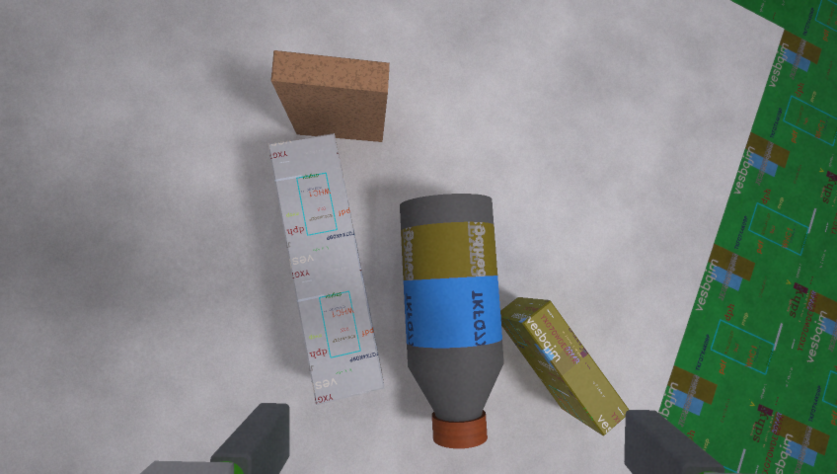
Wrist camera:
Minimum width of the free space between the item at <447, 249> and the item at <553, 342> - 5 millimetres
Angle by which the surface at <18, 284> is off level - 0°
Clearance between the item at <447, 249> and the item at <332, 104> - 46 millimetres
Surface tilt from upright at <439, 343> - 63°
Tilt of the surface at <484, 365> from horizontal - 22°
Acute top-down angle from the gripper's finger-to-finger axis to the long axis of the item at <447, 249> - 86°
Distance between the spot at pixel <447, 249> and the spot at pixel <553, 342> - 74 millimetres
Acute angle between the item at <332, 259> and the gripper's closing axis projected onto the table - 77°
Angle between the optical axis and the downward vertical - 9°
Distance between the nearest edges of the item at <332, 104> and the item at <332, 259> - 13 millimetres
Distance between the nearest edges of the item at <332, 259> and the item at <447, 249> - 15 millimetres
